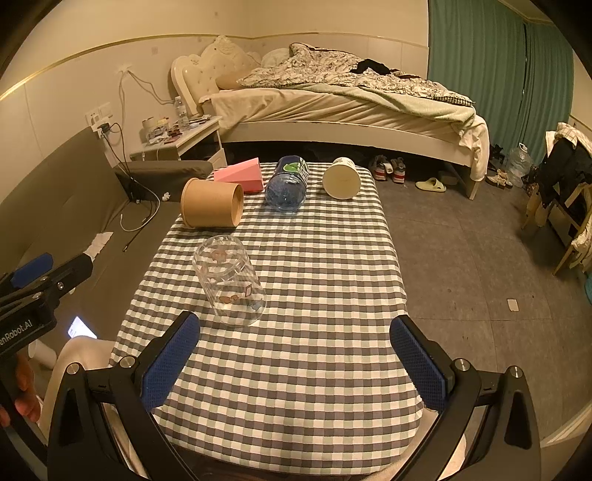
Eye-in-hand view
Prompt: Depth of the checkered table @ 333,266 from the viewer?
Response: 317 mm

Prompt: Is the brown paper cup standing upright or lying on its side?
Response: The brown paper cup is lying on its side.

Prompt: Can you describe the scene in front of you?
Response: I see a bedroom with a table in front of me, covered by a checkered cloth and holding several cups or containers, a blue-tinted bottle and a pink object. Behind it is an unmade bed with a nightstand beside it, and a sofa is on the left. Shoes are on the grey floor, green curtains hang at the back, and a chair piled with clothes is on the right.

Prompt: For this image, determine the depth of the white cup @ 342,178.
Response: 400 mm

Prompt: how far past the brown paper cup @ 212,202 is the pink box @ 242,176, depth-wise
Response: 88 mm

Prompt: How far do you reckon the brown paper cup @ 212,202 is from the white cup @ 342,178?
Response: 233 mm

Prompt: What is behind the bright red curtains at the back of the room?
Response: The curtains at the back are green, not red, and I can't see what is behind them.

